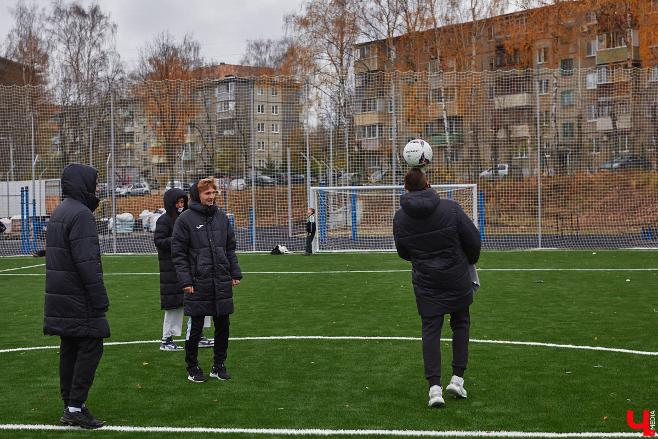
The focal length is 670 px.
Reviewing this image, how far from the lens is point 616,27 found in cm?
3019

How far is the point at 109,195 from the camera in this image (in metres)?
21.0

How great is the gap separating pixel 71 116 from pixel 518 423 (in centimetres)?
2336

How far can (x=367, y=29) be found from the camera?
3378 centimetres

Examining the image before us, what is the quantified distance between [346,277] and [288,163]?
30.4ft

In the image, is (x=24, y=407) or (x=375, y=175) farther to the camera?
(x=375, y=175)

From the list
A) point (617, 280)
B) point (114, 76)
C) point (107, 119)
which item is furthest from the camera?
point (114, 76)

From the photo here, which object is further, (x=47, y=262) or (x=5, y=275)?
(x=5, y=275)

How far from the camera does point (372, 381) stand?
5.79 meters

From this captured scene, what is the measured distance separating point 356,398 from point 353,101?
20.2 meters

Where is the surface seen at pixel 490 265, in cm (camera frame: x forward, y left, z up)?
(1511, -363, -104)

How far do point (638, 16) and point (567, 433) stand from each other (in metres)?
29.3

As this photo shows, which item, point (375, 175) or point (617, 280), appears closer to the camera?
point (617, 280)

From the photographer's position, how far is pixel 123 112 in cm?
2241

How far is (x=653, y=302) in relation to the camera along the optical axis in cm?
962

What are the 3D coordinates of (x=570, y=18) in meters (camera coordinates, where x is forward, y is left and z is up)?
(30.14, -10.84, 9.02)

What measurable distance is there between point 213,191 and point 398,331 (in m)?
3.11

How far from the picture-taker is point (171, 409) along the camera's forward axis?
5.06 metres

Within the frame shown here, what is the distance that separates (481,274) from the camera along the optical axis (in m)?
13.5

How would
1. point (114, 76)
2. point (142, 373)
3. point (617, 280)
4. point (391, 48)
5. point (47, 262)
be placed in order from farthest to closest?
point (114, 76), point (391, 48), point (617, 280), point (142, 373), point (47, 262)

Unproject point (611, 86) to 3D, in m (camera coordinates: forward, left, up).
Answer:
(22.56, -9.48, 4.45)

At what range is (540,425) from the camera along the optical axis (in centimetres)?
451

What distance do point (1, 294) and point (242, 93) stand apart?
11710 mm
